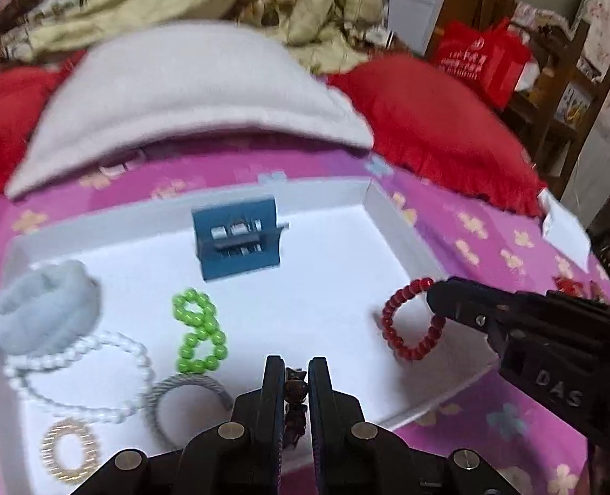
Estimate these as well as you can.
From the lens, pixel (259, 121) is about 13.2 inches away.
Given pixel (143, 86) and pixel (149, 436), the farther one from the lens is pixel (143, 86).
The real-world distance between pixel (306, 245) and pixel (143, 86) is approximately 9.5 inches.
Pixel (306, 245) has a depth from the camera of 11.4 inches.
Between pixel (495, 374) and pixel (493, 265), the more distant from the lens is pixel (493, 265).
Along the camera's viewing axis, pixel (67, 117) is 10.6 inches out.
